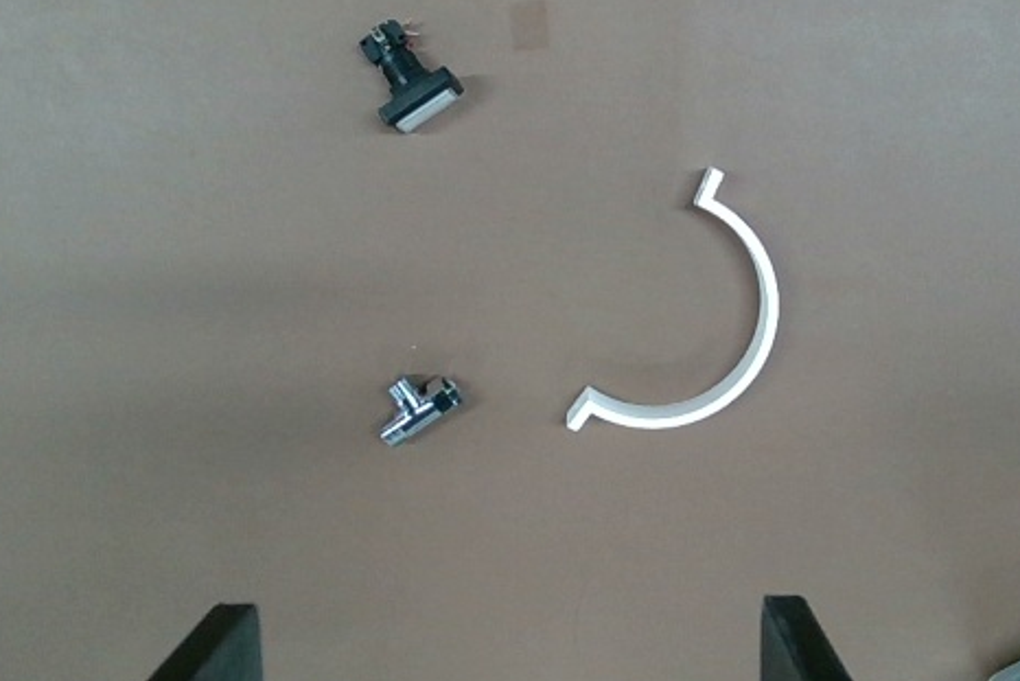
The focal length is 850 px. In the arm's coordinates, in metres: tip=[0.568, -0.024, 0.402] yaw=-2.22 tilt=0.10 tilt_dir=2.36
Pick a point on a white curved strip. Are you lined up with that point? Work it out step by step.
White curved strip: pixel (594, 404)
Spot straight below the gripper: (561, 278)
Offset right in the image ≈ 0.020 m
Offset up in the image ≈ -0.083 m
Image right, in the arm's axes = (cos(yaw), sin(yaw)) = (cos(-2.22), sin(-2.22)) = (-0.605, -0.797)
Image up, in the arm's axes = (-sin(yaw), cos(yaw)) = (0.797, -0.605)
Move = offset right * image right + offset up * image up = 0.020 * (-0.605, -0.797) + (-0.083) * (0.797, -0.605) = (-0.078, 0.034) m
New position = tip + move = (0.568, -0.024) + (-0.078, 0.034) = (0.490, 0.010) m
Distance to move = sqrt((-0.078)^2 + 0.034^2) = 0.085 m
Lined up (within 0.02 m)? 0.085 >= 0.02, so no
